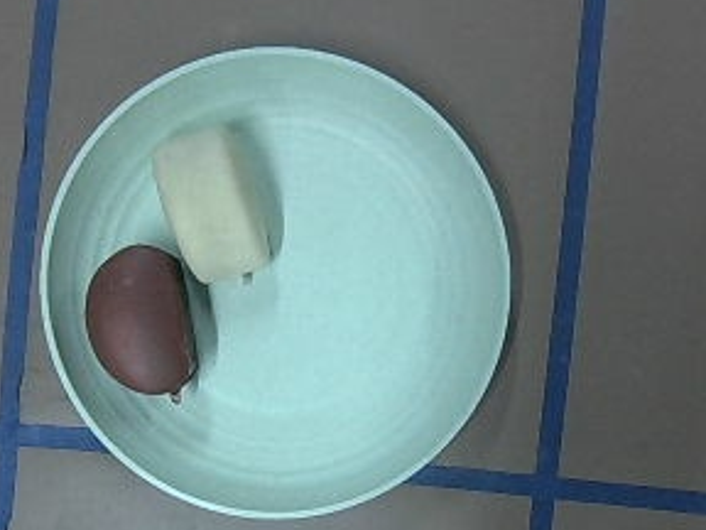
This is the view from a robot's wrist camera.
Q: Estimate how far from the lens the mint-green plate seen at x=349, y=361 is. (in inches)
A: approximately 19.8 inches
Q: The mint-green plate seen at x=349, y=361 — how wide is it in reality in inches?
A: approximately 7.8 inches
